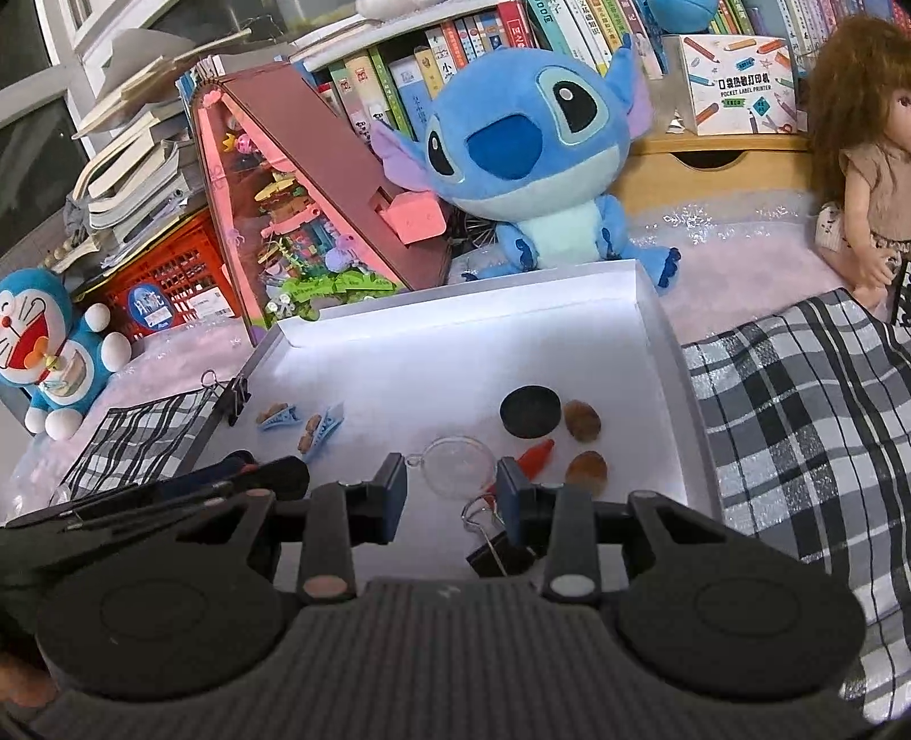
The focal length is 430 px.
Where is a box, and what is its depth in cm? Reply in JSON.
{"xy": [735, 83], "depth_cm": 24.8}
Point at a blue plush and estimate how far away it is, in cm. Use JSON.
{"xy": [526, 140], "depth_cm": 22.3}
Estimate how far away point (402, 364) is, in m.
0.294
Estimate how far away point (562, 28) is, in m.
0.287
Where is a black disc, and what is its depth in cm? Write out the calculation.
Position in the image: (529, 412)
Opposite edges: (501, 418), (560, 405)
Size in pixels = √((560 − 501)² + (418 − 405)²) = 60 px
Physical size ≈ 3.3 cm
Distance from the camera = focal length × physical size ÷ size in pixels = 430 × 3.3 ÷ 60 = 23.6 cm
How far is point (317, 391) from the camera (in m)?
0.299
